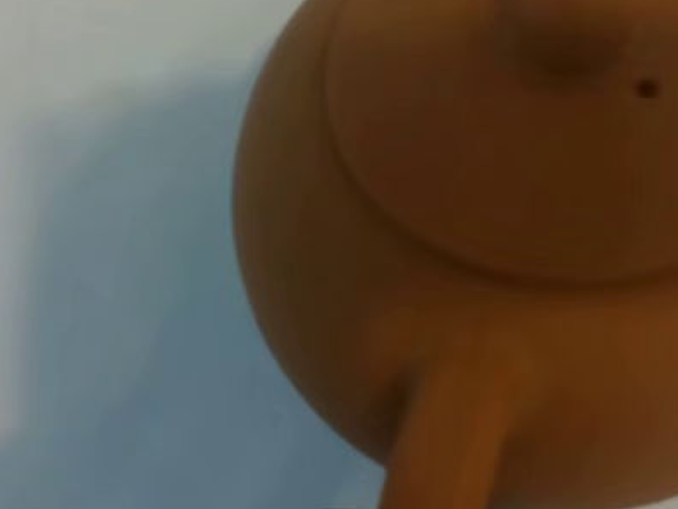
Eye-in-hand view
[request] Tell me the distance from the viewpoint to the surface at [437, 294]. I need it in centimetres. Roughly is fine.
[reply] roughly 12 centimetres
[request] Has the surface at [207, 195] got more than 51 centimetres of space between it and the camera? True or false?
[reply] false
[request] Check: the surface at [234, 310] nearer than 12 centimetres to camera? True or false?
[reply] false
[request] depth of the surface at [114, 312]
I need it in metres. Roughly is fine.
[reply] roughly 0.21 metres
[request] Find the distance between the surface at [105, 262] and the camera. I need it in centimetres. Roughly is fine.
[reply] roughly 21 centimetres
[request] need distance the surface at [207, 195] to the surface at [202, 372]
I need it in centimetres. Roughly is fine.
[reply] roughly 4 centimetres
